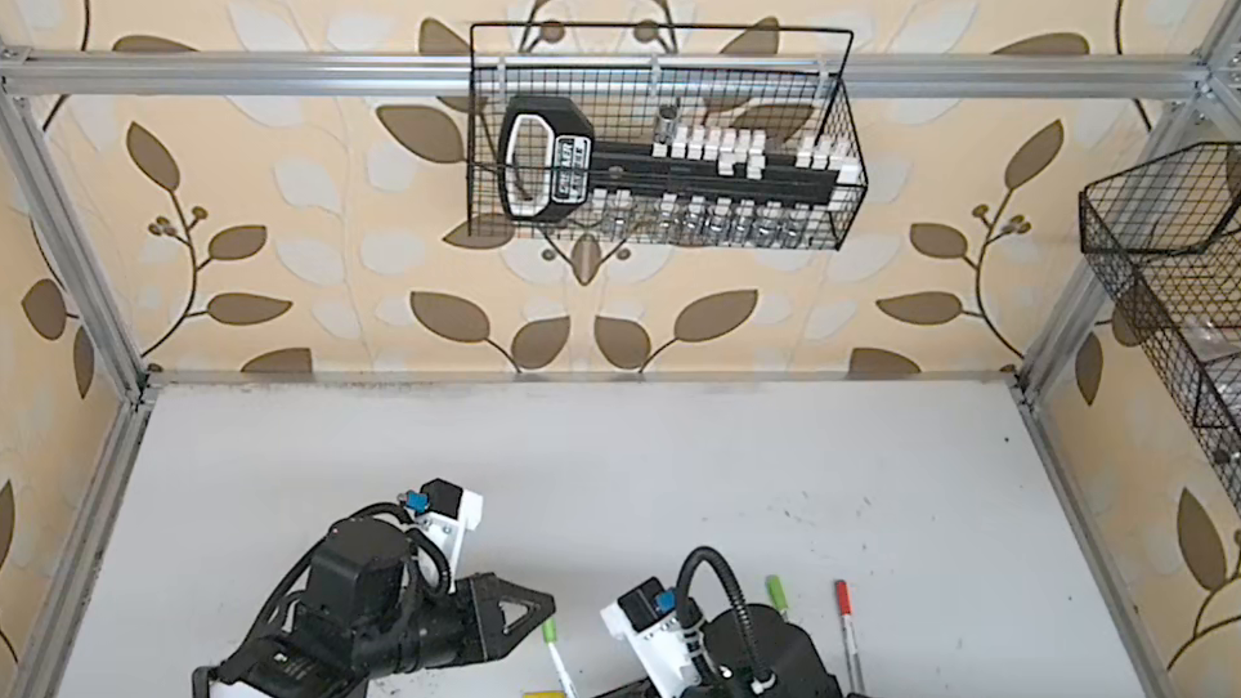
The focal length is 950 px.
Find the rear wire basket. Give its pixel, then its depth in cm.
(583, 133), 83.8 cm
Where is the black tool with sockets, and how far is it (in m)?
(554, 160), 0.856 m
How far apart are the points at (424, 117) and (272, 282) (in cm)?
30.4
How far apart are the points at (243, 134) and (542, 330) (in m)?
0.422
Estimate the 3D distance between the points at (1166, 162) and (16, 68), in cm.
108.9
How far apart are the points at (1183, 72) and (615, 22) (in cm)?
56.4
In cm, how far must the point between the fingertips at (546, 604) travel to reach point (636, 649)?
10.6
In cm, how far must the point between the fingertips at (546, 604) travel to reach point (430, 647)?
13.1
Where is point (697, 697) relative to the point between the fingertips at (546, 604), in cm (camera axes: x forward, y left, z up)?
-9.1, -11.1, -5.7
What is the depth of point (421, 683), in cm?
96.7
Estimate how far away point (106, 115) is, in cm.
100.9
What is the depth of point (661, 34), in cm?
93.4
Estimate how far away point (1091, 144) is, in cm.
101.5
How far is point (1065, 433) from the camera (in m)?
1.235
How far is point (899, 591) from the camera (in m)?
1.028
